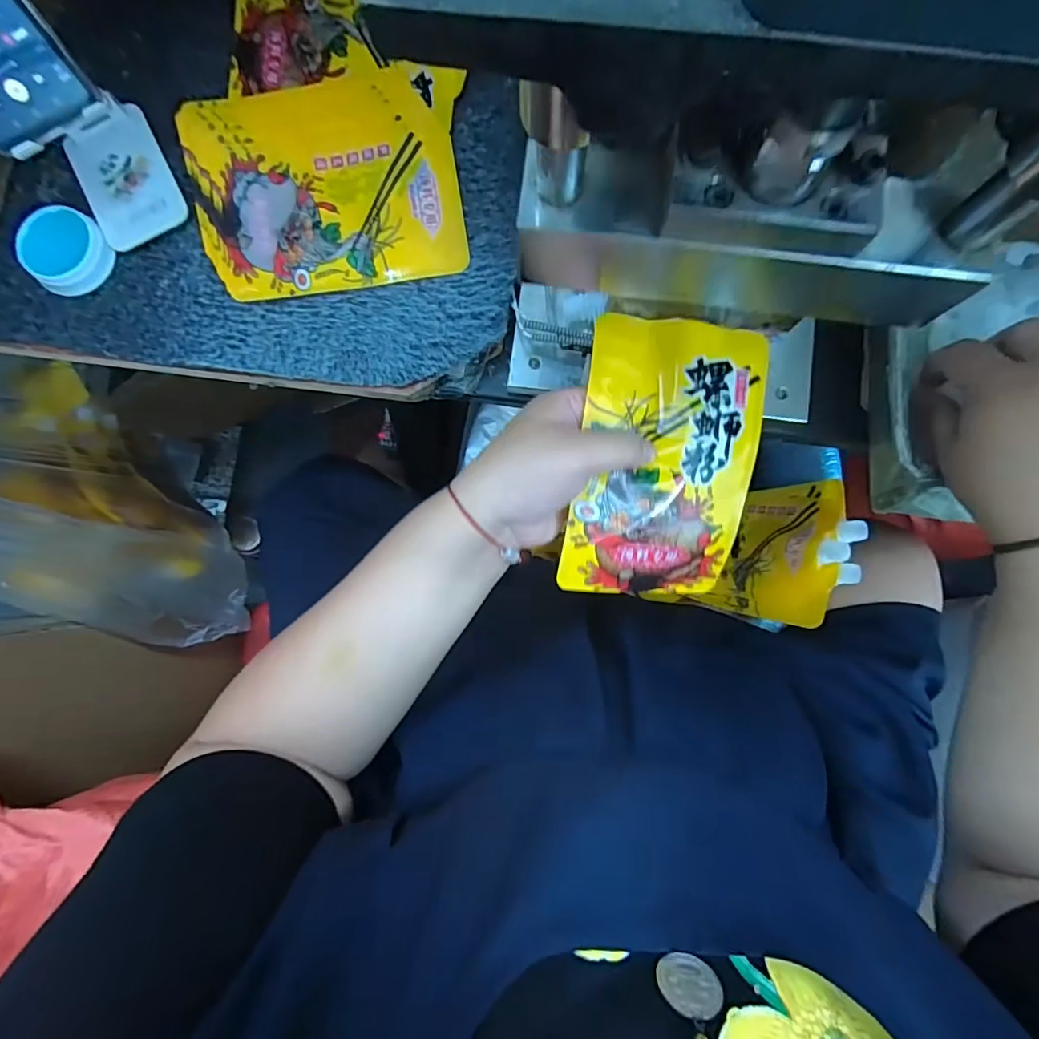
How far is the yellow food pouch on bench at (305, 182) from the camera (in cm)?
39.9
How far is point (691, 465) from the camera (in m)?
0.33
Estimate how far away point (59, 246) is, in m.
0.37
